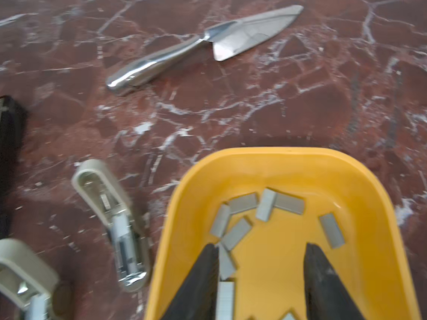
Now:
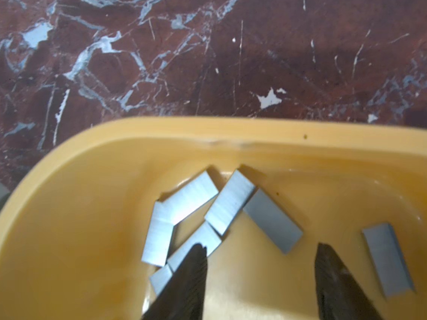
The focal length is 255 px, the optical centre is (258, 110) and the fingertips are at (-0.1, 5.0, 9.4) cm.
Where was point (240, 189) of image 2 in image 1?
[269, 196]
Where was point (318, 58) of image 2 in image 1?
[291, 137]
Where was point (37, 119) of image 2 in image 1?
[139, 171]
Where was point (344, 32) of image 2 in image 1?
[302, 126]
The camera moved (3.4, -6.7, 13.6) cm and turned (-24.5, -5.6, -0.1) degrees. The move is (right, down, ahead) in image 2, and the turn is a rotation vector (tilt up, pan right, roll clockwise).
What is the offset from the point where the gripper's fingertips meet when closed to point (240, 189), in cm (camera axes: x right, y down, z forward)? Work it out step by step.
In image 1: (269, 196)
Lens distortion: small
With the camera's turn undone = (269, 196) rotated by (24.5, 5.6, 0.1) degrees = (293, 84)
Shift in y = 84 - 189 = -105 px
Pixels from centre = 84 - 110 = -26 px
Depth = (focal length · move down - pixels from centre · move ahead) / shift = (255 · (-6.7) - (-26) · 13.6) / (-105) = (-1708.5 - (-353.6)) / (-105) = -1354.9 / (-105) = 12.9 cm
Right of the camera ≈ -0.9 cm
Down from the camera ≈ 3.8 cm
Offset = (right, down, depth) - fingertips = (-0.9, 3.8, 12.9) - (-0.1, 5.0, 9.4) = (-0.8, -1.2, 3.5) cm
Would closing now pinch that exact spot? no
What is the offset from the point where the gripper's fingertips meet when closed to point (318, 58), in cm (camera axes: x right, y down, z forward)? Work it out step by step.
In image 1: (291, 137)
Lens distortion: small, but non-square pixels can throw off triangulation
Depth ≈ 13.3 cm
Right of the camera = (x - centre x) · depth / focal length = (318 - 258) · 13.3 / 255 = 3.1 cm
Down from the camera = (y - centre y) · depth / focal length = (58 - 110) · 13.3 / 255 = -2.7 cm
Offset = (right, down, depth) - fingertips = (3.1, -2.7, 13.3) - (-0.1, 5.0, 9.4) = (3.2, -7.7, 3.9) cm
Would closing now pinch that exact spot? no
